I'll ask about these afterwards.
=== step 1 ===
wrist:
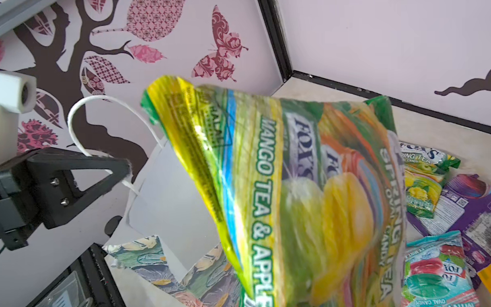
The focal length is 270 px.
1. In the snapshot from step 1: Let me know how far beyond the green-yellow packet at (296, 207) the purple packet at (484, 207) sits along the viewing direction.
11.4 in
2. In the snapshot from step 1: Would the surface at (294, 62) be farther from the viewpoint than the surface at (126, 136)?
yes
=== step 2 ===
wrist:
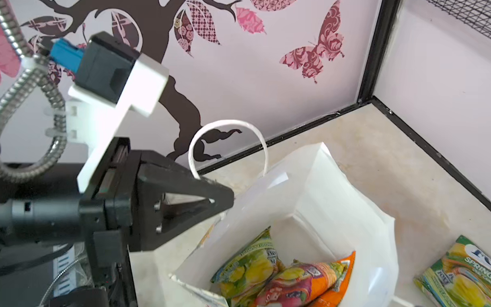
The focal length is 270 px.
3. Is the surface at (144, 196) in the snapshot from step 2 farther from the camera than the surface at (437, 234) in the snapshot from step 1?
no
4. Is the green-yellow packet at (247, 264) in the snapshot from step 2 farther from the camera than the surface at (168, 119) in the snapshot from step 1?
yes
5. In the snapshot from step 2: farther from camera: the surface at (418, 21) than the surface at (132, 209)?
yes
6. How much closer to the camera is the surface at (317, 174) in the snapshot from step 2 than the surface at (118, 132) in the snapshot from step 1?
13.5 in
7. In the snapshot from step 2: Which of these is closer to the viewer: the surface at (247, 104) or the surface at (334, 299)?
the surface at (334, 299)
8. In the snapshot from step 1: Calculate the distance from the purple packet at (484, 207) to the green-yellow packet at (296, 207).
18.1 in
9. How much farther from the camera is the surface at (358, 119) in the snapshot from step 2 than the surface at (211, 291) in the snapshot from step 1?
16.6 in
